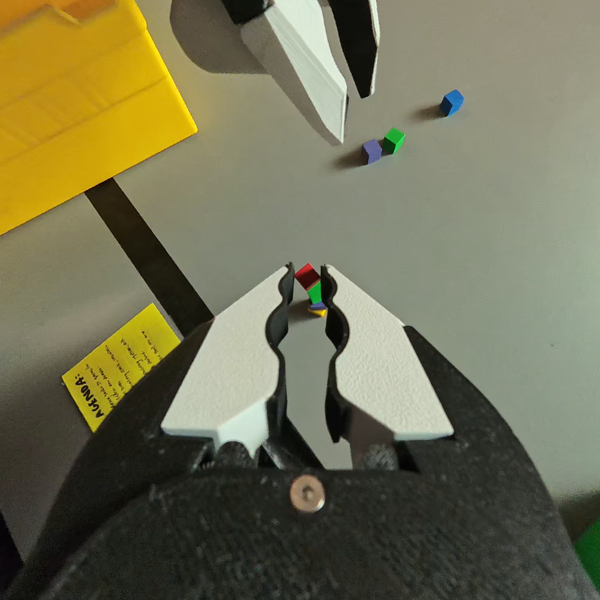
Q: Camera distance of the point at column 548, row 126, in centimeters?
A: Maybe 19.3 cm.
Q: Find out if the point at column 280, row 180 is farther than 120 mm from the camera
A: Yes
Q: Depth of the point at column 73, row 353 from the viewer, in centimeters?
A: I'd say 20.7 cm.
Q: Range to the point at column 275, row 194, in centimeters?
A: I'd say 21.0 cm.
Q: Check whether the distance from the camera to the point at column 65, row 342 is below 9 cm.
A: No
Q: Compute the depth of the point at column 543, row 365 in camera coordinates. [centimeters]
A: Looks like 17.0 cm.
